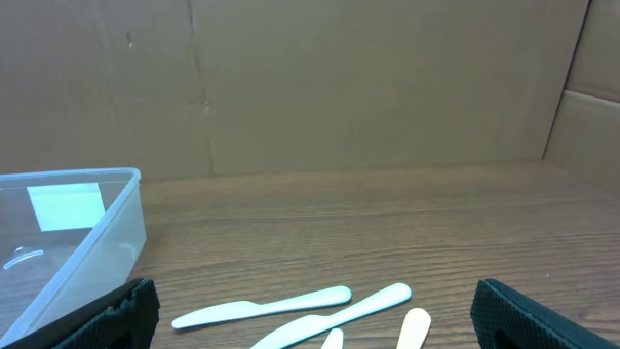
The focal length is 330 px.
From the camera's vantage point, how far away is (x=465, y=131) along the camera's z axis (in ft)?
2.07

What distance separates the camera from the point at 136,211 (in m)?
0.39

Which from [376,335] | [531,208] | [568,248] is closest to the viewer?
[376,335]

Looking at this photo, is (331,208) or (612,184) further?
(612,184)

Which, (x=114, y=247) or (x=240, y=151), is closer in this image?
(x=114, y=247)

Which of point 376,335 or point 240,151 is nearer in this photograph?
point 376,335

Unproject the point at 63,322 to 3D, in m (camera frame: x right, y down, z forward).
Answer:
(-0.050, 0.030, 0.067)

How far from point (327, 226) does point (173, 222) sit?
8.79 inches

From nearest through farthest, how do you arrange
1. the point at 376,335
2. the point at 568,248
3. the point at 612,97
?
the point at 376,335 → the point at 568,248 → the point at 612,97

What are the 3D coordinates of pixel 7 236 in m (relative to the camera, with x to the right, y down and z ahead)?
(-0.384, 0.079, 0.419)

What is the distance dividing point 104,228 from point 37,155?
43.0 centimetres

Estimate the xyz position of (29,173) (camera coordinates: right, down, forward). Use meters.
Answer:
(-0.339, -0.001, 0.398)

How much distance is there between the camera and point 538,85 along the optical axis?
60.8 cm

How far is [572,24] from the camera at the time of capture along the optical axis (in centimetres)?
56.9

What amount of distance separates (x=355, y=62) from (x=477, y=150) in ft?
1.00

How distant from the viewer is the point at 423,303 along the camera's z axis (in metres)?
0.34

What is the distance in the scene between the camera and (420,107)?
0.60 meters

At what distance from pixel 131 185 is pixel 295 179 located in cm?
29.1

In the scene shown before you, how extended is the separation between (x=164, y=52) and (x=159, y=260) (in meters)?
0.33

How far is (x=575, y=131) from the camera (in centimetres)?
61.2

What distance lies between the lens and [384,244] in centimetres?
42.7

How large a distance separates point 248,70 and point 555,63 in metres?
0.55

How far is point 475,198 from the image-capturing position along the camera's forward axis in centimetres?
53.2
